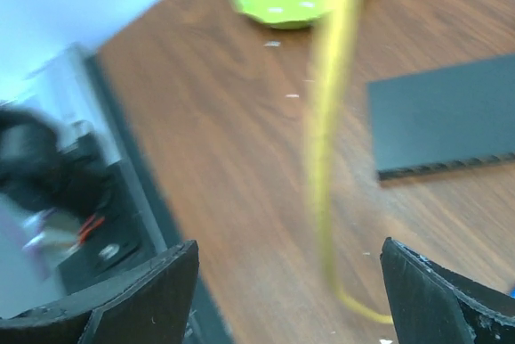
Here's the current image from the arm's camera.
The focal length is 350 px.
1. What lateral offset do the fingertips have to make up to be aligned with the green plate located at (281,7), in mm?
12 mm to the left
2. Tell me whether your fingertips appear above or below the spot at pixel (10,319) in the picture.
Above
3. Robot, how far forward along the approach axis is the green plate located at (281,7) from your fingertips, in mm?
Roughly 398 mm
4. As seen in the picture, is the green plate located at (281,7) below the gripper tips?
No
